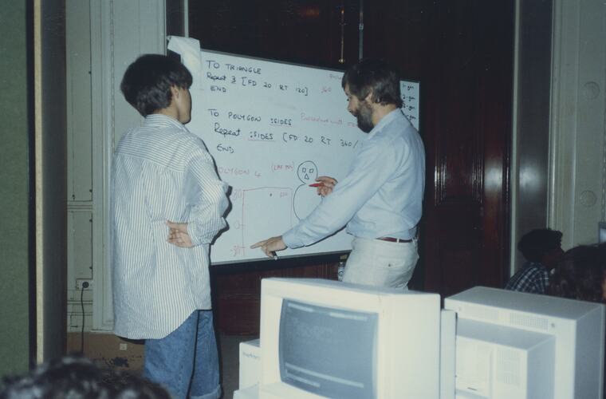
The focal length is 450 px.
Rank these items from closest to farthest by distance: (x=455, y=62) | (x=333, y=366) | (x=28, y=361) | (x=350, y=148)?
(x=333, y=366)
(x=28, y=361)
(x=350, y=148)
(x=455, y=62)

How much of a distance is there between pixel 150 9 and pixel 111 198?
4.73 ft

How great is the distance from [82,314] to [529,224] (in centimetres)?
317

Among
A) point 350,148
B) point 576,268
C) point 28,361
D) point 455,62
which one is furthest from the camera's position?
point 455,62

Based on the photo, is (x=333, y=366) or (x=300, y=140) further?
(x=300, y=140)

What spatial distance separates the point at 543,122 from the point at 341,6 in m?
1.73

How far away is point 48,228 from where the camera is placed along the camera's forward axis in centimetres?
204

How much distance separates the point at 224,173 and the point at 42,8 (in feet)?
3.41

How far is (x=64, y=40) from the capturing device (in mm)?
2613

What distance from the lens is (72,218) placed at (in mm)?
2717

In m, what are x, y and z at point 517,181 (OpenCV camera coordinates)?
(1.67, -0.14, 3.52)

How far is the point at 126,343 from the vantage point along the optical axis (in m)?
2.63

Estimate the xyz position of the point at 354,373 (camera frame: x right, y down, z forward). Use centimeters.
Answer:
(11, 37, 97)

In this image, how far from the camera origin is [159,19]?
8.43 ft

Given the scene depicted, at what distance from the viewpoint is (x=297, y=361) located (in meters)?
1.06

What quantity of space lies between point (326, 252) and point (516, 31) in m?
2.50

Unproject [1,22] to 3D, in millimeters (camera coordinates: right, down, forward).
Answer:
(-1231, -720, 1849)

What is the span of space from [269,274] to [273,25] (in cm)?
183

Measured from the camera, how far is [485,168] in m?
3.57

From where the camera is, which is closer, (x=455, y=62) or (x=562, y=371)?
(x=562, y=371)

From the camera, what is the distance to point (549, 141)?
3.33 metres

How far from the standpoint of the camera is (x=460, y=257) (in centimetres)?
361

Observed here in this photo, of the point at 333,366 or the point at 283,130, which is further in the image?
the point at 283,130
